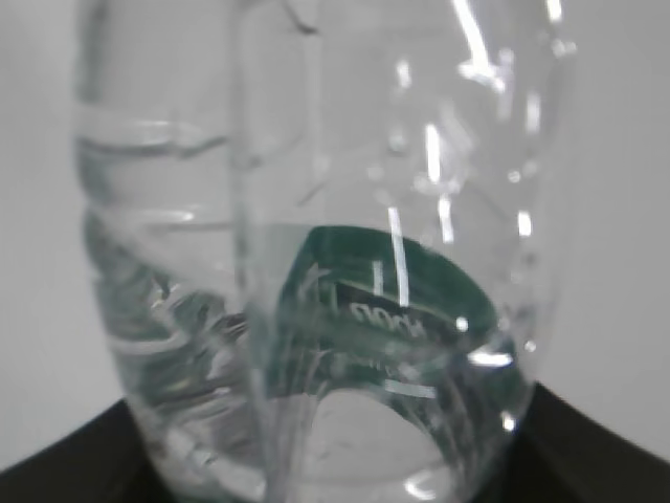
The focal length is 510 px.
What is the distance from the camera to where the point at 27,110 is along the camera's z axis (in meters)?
0.277

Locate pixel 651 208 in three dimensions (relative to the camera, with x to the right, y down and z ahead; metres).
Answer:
(0.152, -0.012, 0.250)

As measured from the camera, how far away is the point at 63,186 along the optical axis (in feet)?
0.973

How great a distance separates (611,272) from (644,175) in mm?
50

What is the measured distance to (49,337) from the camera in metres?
0.290

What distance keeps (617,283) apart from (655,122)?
3.20 inches

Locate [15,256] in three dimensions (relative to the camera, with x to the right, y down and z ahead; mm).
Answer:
(-166, 12, 267)

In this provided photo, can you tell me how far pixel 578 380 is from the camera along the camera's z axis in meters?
0.254

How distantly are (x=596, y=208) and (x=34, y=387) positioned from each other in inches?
12.23

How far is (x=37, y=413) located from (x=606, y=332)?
299 mm

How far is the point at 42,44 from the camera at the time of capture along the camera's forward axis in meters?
0.285

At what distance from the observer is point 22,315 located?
0.272 m

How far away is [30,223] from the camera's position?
27.8cm

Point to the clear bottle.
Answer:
(314, 210)

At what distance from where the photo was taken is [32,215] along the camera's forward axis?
27.9cm
